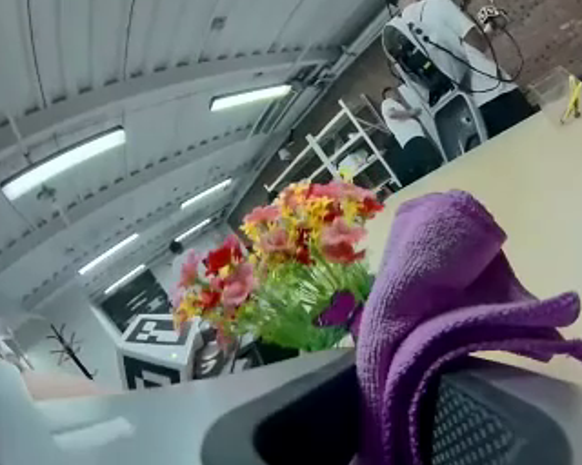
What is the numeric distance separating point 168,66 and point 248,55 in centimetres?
105.8

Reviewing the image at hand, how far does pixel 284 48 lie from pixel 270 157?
2489 mm

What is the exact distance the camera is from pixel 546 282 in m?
0.170

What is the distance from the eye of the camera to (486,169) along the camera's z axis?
1.775ft

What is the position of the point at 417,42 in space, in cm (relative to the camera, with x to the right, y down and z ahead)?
(51.8, -88.4, 99.9)

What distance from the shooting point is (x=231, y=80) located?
133.82 inches

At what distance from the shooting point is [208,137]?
189.43 inches

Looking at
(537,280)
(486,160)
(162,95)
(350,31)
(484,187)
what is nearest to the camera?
(537,280)

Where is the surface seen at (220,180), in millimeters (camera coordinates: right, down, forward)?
(-1522, -1088, 6105)

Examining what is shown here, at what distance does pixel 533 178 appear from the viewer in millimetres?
324

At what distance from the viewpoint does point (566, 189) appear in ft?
0.764

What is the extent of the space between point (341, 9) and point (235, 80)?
172.5 cm

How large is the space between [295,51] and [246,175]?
9.732ft

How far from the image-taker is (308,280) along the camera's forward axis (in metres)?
0.208

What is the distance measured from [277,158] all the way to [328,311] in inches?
222.15

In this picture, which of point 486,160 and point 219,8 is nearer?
point 486,160

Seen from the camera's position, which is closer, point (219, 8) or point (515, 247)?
point (515, 247)

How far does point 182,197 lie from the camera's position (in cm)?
590.5

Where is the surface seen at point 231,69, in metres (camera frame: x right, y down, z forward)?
(-0.791, -1.874, 3.077)

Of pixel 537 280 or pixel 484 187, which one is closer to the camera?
pixel 537 280

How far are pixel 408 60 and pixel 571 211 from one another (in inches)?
49.55

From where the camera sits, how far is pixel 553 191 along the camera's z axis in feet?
0.836

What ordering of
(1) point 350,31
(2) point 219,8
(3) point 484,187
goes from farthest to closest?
1. (1) point 350,31
2. (2) point 219,8
3. (3) point 484,187
